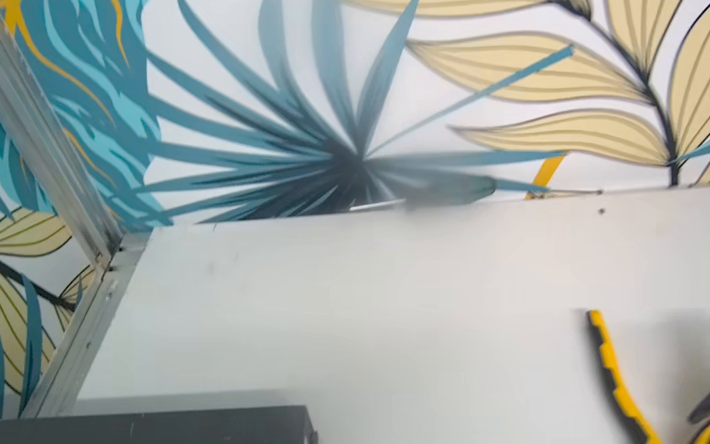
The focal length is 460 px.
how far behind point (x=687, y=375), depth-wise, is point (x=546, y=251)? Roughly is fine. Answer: Compared with point (x=687, y=375), point (x=546, y=251) is farther from the lens by 10cm.
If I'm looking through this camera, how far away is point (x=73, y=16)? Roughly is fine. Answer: The range from the camera to point (x=73, y=16) is 40cm.
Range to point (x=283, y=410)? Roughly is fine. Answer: The distance between the camera and point (x=283, y=410) comes out to 31cm.
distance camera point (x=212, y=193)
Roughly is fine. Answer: The distance from the camera to point (x=212, y=193) is 52cm.
